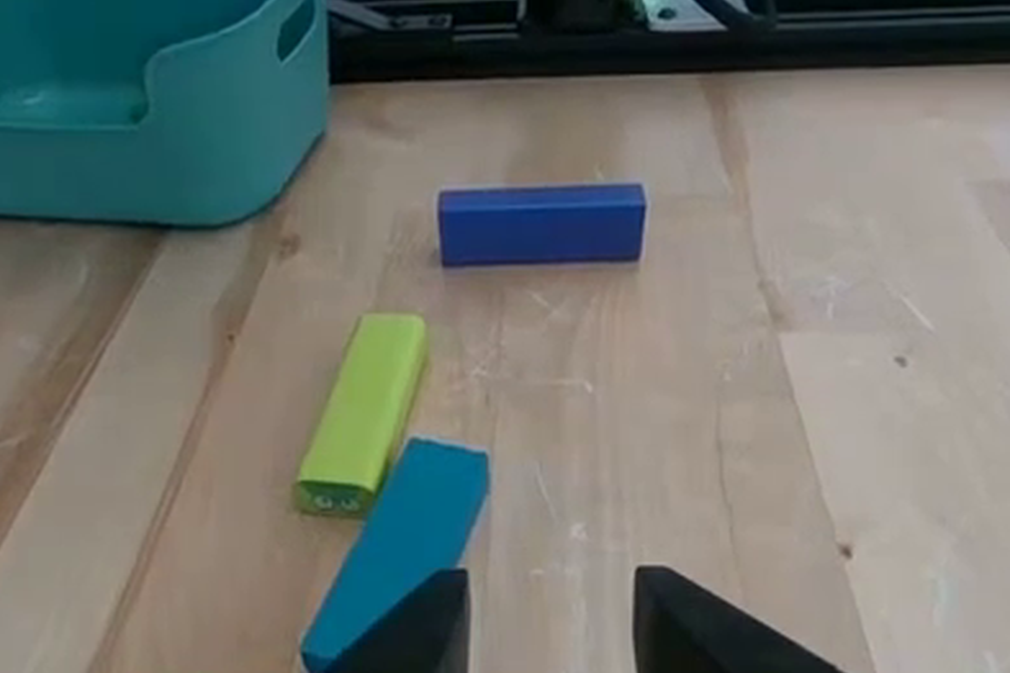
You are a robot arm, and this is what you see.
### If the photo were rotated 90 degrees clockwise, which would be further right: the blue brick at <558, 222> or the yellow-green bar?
the blue brick

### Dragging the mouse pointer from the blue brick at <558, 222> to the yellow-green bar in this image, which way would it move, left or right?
left

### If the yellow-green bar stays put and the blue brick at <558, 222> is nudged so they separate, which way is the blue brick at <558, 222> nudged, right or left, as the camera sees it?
right

